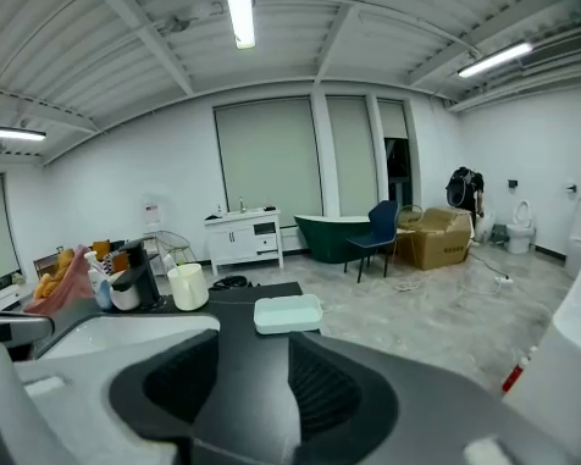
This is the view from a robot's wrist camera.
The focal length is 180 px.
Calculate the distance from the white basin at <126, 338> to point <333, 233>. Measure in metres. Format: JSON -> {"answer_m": 2.24}
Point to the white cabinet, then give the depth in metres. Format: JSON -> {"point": [247, 238], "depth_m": 2.37}
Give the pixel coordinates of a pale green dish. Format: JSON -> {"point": [288, 315]}
